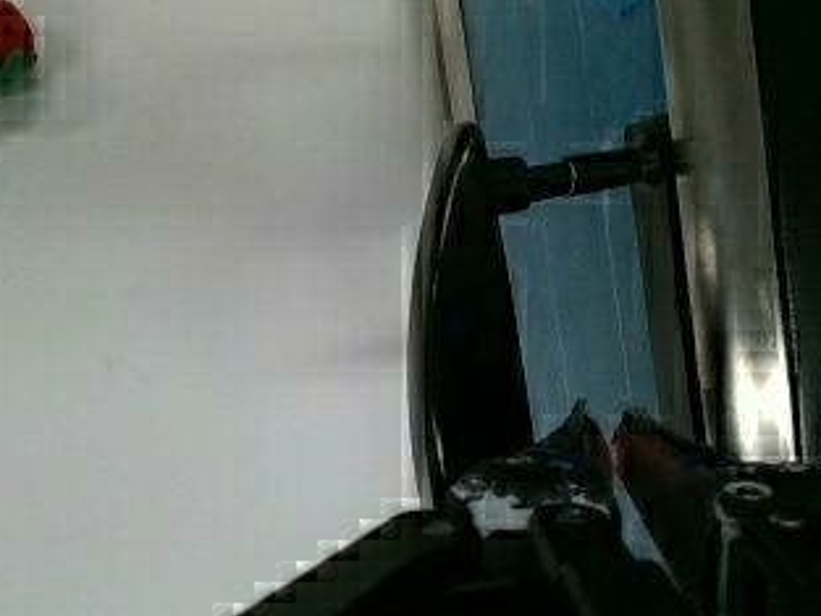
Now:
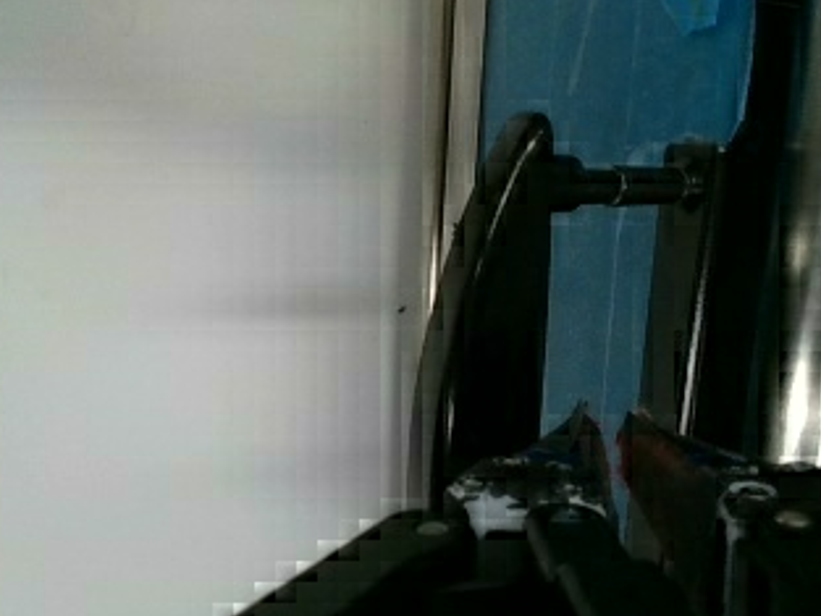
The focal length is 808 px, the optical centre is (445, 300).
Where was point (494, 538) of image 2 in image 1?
on the gripper
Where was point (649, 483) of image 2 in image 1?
on the gripper
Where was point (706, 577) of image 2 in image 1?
on the gripper
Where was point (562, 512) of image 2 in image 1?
on the gripper
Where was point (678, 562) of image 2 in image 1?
on the gripper
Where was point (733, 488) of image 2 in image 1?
on the gripper
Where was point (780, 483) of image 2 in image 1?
on the gripper
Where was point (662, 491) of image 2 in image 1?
on the gripper
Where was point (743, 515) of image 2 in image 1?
on the gripper
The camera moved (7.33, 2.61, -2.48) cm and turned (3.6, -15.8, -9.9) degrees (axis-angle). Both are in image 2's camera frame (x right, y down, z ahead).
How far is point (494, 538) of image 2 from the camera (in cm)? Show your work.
In image 1: it moves with the camera, so can't triangulate
Depth ≈ 10.7 cm
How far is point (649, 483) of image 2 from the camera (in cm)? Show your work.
In image 1: it moves with the camera, so can't triangulate
Depth ≈ 16.5 cm
